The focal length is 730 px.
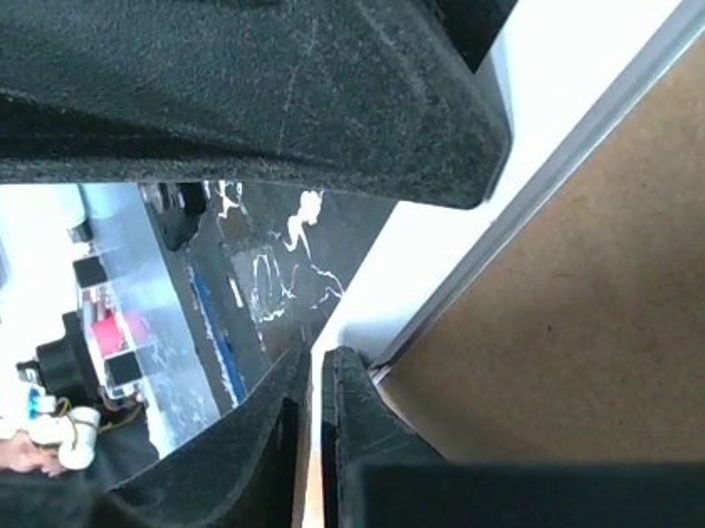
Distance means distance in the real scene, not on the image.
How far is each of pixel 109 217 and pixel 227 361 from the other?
27.9cm

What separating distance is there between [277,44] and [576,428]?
0.205ft

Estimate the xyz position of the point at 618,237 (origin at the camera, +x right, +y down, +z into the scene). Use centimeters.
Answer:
(2.9, -0.3, 8.1)

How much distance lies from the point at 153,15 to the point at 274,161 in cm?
2.1

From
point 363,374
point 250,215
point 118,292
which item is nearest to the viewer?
point 363,374

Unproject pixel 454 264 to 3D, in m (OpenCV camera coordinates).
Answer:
(0.015, 0.000, 0.106)

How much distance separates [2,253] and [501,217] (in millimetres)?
2177

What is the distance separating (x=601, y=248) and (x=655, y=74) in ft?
0.07

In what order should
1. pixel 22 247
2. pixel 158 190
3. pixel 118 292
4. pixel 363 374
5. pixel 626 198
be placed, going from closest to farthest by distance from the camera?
pixel 626 198, pixel 363 374, pixel 158 190, pixel 118 292, pixel 22 247

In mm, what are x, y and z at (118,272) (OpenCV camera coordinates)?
(-201, 7, 625)

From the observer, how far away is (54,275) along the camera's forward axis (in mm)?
2029

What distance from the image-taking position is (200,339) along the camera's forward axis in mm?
365

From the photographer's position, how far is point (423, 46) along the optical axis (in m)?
0.07

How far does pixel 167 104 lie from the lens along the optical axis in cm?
8.3

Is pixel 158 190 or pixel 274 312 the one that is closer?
pixel 274 312

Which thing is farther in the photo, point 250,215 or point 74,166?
point 250,215

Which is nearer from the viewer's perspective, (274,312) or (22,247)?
(274,312)

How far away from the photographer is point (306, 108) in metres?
0.08

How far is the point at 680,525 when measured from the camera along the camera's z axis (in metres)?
0.03

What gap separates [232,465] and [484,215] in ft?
0.15

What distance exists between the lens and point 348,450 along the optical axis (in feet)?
0.29

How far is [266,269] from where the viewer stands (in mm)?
239

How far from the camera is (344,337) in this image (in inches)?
5.93
